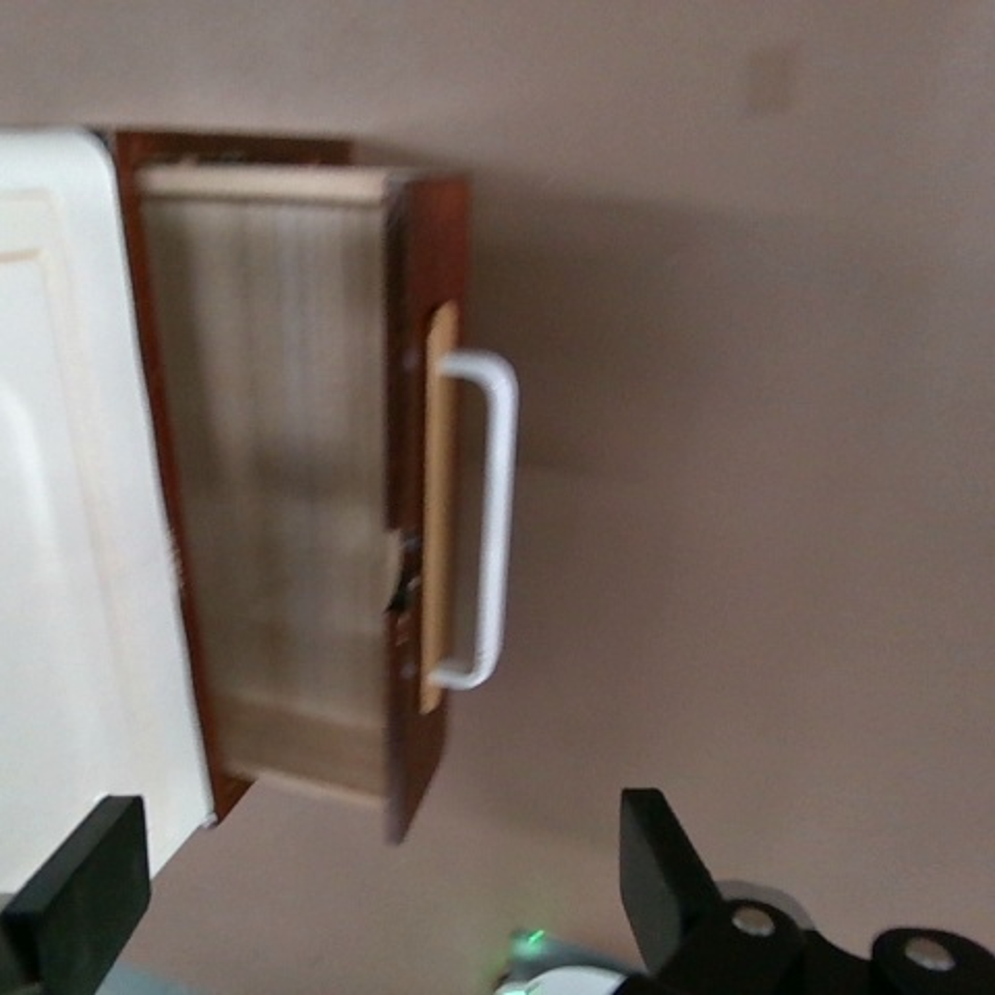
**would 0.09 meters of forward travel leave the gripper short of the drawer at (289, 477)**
yes

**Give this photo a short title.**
Open drawer seen from a gripper

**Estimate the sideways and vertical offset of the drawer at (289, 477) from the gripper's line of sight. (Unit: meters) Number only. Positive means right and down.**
(-0.055, -0.032)

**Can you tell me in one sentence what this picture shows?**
A reddish-brown wooden drawer with a white handle stands open beside a white surface, with dark gripper fingers at the bottom of the view.

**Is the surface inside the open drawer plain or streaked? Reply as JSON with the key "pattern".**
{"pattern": "streaked"}

